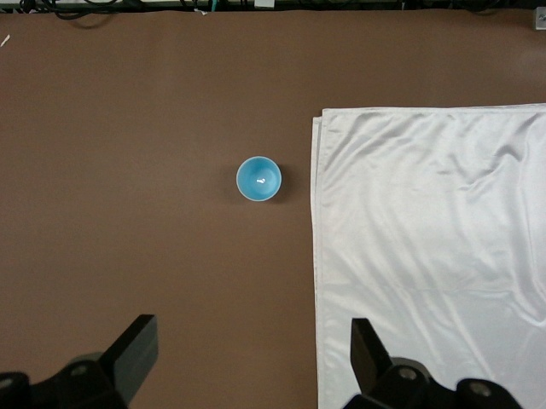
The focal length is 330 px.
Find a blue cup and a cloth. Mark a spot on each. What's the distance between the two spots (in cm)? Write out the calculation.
Blue cup: pixel (258, 174), depth ≈ 60.8 cm
Cloth: pixel (429, 195), depth ≈ 62.6 cm
Gap across the image ≈ 32.5 cm
Depth gap = 62.6 - 60.8 = 1.8 cm
Total distance = √(gap across the image² + depth gap²) = √(32.5² + 1.8²) = 32.5 cm
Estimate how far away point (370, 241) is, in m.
0.635
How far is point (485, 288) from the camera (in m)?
0.623
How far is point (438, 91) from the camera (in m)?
0.620
